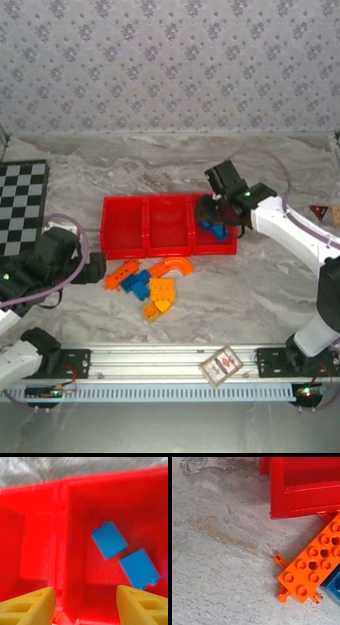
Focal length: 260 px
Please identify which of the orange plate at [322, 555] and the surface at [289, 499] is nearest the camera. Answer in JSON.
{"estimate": "surface at [289, 499]"}

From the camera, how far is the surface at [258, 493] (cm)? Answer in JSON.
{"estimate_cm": 26.3}

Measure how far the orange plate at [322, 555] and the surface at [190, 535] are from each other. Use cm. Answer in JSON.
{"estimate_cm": 12.6}

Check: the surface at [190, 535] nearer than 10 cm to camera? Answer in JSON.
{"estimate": false}

